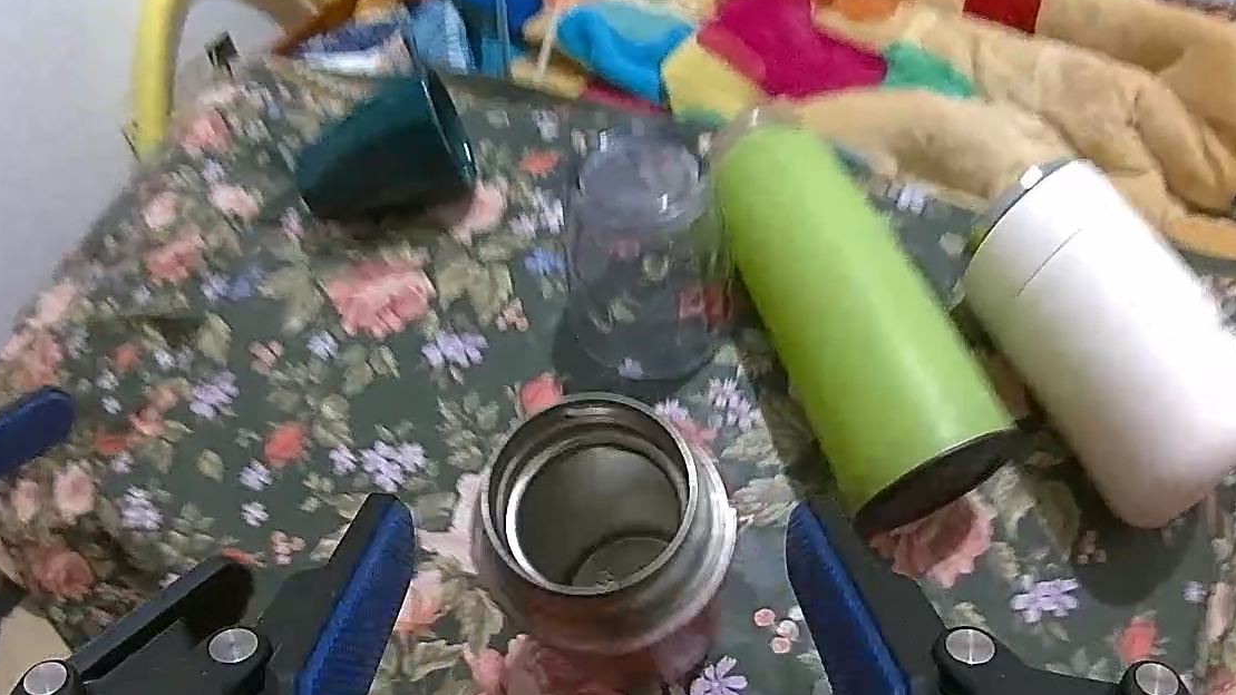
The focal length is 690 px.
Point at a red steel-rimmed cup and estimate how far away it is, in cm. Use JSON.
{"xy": [606, 530], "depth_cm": 15.7}
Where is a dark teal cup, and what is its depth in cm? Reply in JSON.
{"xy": [385, 154], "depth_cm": 33.4}
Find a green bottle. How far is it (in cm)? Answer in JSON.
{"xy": [853, 317], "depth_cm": 23.2}
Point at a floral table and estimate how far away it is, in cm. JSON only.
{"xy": [259, 371], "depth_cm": 33.1}
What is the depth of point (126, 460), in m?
0.310
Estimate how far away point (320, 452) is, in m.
0.298
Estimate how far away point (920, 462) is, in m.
0.195
